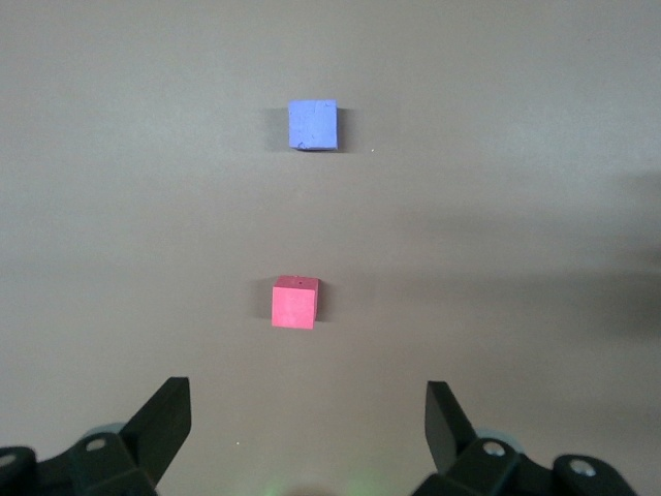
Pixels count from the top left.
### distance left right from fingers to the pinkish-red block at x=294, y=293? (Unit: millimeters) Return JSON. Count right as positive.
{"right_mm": -45}

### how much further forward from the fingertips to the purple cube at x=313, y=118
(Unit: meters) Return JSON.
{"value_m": 0.366}

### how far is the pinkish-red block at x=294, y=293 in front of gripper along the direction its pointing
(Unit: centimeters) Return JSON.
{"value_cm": 39.6}

